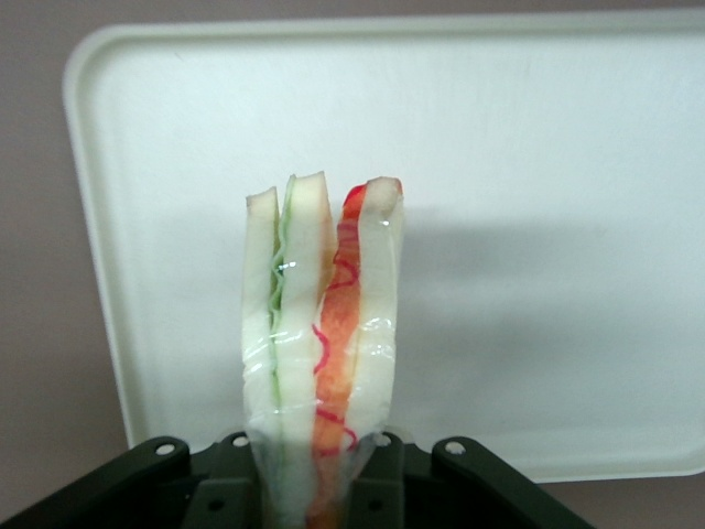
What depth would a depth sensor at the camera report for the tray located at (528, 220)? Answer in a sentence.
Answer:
It's about 9.4 inches away.
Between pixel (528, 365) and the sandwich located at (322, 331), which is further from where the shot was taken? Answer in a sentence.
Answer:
Pixel (528, 365) is the farther one.
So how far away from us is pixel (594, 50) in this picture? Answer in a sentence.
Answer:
It's about 8.6 inches away.
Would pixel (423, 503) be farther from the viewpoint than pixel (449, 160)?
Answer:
No
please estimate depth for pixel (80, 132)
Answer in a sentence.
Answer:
The depth is 8.8 inches.
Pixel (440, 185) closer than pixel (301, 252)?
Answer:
No
